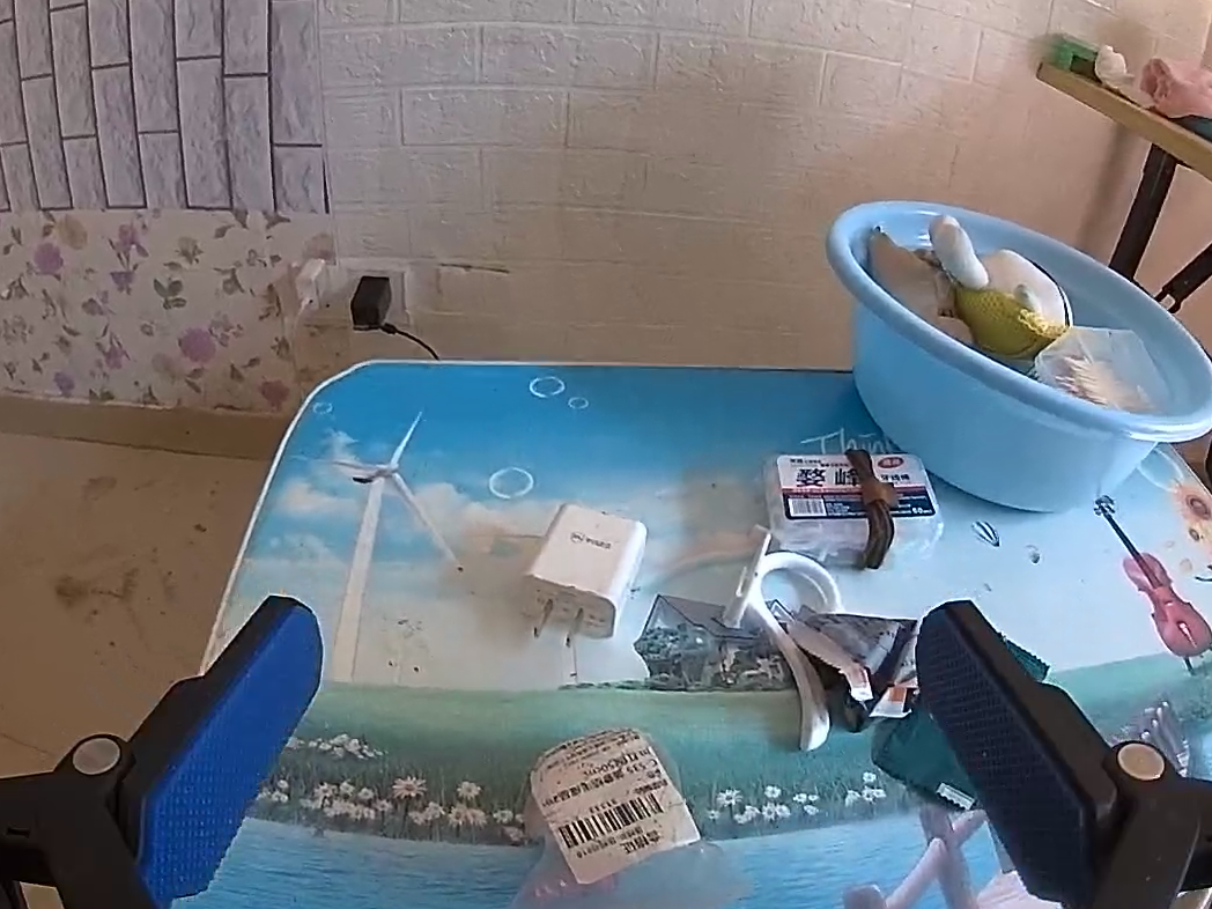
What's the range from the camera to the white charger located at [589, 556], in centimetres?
approx. 26.9 cm

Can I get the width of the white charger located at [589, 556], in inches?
approx. 1.5 in

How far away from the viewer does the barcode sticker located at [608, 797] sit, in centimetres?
approx. 18.0 cm

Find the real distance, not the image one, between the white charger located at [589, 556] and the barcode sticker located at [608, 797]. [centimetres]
approx. 10.4 cm

